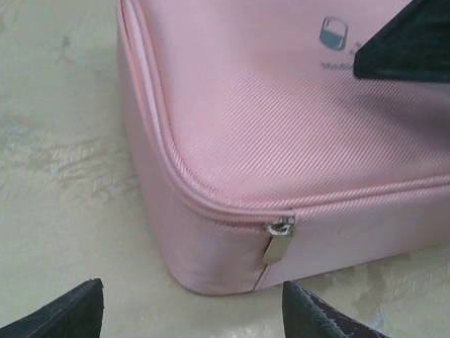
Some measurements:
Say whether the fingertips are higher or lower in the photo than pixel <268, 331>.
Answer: Higher.
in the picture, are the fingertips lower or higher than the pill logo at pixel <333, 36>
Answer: Lower.
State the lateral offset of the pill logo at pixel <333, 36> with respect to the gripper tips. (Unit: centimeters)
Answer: 8.4 centimeters right.
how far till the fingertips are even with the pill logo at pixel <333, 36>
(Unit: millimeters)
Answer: Approximately 169 millimeters.
